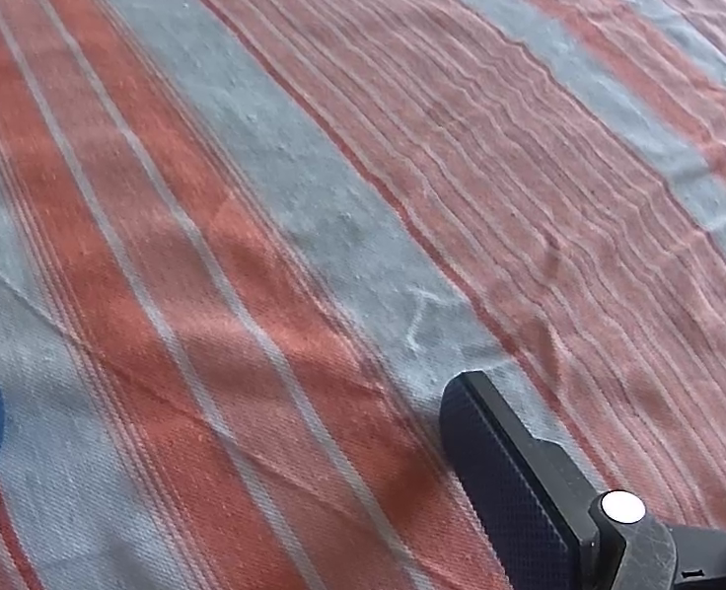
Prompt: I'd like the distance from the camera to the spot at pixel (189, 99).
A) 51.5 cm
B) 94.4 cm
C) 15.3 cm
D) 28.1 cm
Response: C)

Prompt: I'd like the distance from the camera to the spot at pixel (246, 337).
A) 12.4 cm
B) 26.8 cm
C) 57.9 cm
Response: A)

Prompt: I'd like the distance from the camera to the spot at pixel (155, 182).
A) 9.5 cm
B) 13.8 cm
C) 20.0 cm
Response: B)

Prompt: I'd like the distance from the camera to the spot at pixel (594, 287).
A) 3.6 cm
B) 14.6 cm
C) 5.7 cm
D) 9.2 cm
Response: B)

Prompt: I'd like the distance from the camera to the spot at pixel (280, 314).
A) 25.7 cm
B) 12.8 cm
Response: B)

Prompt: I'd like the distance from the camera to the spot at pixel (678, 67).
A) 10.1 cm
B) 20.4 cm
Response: B)

